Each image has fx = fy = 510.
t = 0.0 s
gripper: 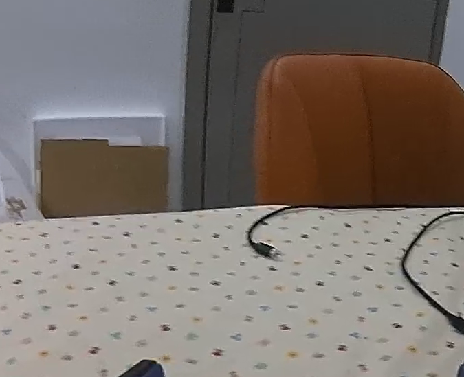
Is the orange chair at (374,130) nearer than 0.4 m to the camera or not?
No.
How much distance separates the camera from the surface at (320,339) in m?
0.360 m.
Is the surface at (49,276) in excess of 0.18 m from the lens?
Yes.
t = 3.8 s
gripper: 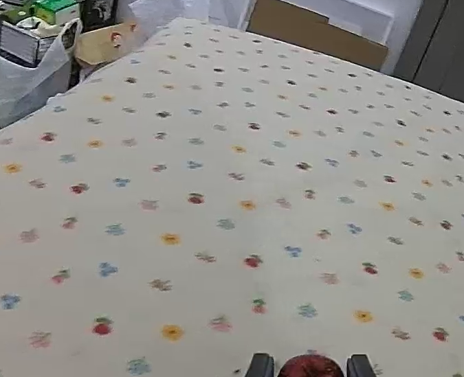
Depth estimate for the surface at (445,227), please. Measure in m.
0.274 m.
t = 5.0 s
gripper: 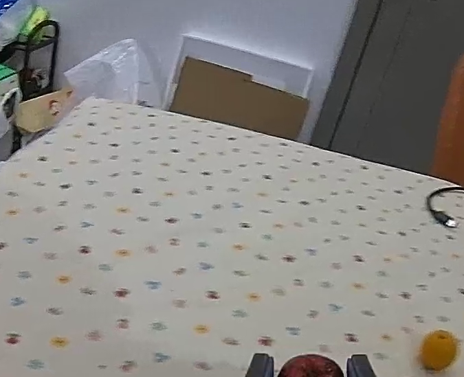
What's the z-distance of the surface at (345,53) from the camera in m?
1.643 m.
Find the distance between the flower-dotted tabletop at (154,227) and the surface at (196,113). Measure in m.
1.428 m.
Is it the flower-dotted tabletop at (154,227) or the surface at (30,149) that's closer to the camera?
The flower-dotted tabletop at (154,227).
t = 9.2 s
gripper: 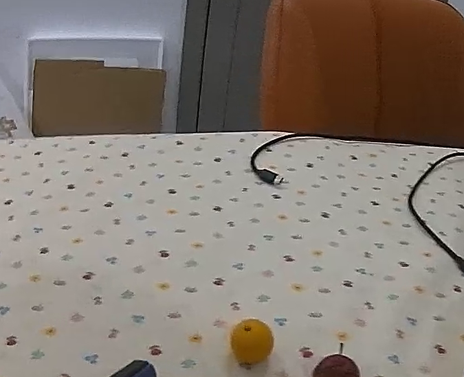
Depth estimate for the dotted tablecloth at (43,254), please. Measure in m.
0.350 m.
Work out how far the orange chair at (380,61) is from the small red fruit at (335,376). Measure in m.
0.571 m.
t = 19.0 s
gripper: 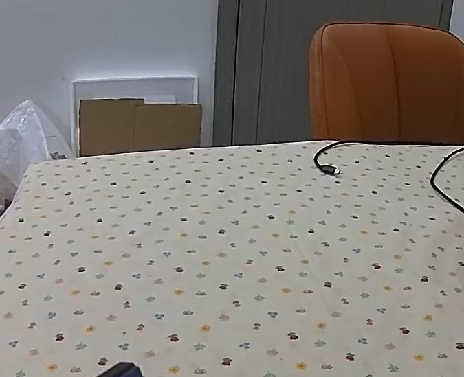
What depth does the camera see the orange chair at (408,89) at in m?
0.902 m.
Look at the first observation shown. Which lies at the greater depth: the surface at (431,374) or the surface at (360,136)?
The surface at (360,136).
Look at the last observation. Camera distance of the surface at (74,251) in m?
0.471 m.
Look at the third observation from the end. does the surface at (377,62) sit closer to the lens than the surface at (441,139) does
No.
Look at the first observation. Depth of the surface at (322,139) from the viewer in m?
0.679 m.
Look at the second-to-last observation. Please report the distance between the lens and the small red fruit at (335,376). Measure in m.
0.257 m.
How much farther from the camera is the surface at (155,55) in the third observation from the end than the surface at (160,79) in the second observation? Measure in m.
1.418 m.
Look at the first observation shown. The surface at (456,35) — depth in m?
1.599 m.
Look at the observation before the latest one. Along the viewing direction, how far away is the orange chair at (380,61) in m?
0.721 m.
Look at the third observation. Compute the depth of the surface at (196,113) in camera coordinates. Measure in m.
1.761 m.
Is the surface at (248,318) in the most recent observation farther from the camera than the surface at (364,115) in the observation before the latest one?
No.
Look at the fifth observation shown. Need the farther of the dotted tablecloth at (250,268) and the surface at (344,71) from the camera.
The surface at (344,71).
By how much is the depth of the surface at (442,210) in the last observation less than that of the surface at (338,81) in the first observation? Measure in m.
0.166 m.
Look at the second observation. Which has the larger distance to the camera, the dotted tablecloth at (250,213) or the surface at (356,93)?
The surface at (356,93).
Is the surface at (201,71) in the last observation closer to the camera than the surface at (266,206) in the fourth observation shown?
No.
